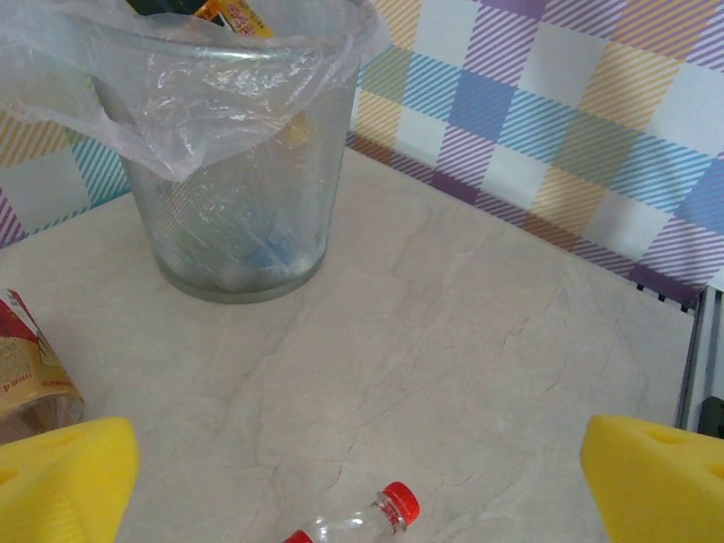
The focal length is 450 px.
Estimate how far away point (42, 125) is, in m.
0.506
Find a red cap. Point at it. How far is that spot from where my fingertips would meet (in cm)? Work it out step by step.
Where the fingertips would meet: at (359, 441), depth ≈ 9.3 cm
Red cap: at (396, 491), depth ≈ 32.7 cm
Forward = object depth − fingertip depth = 32.7 − 9.3 = 23.4 cm
Right of the fingertips ≈ 3.0 cm
Down from the fingertips ≈ 12.6 cm
Straight-line distance = √(forward² + right² + down²) = √(23.4² + 3.0² + 12.6²) = 26.7 cm
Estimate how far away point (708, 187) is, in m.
0.559
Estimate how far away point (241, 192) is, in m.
0.388
